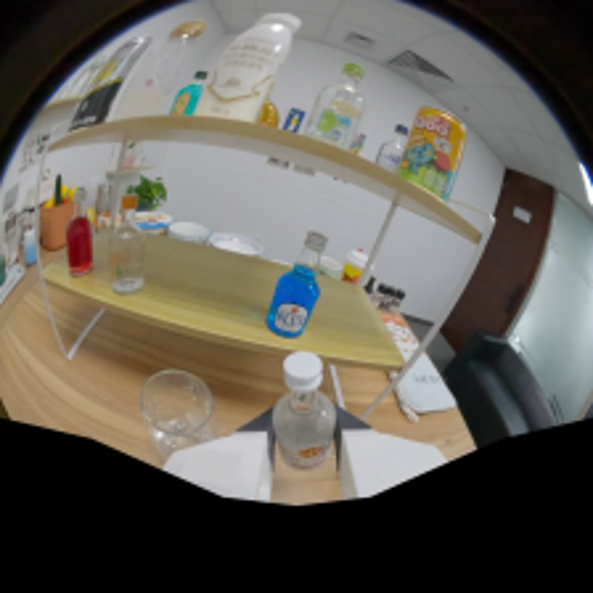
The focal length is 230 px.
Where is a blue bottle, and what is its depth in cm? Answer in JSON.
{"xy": [297, 292], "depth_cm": 19.8}
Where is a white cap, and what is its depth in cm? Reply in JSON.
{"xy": [303, 371], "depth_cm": 9.0}
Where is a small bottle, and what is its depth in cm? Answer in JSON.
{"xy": [303, 422], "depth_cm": 10.2}
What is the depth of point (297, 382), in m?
0.088
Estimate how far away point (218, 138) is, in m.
0.156
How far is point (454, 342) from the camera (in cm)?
237.3
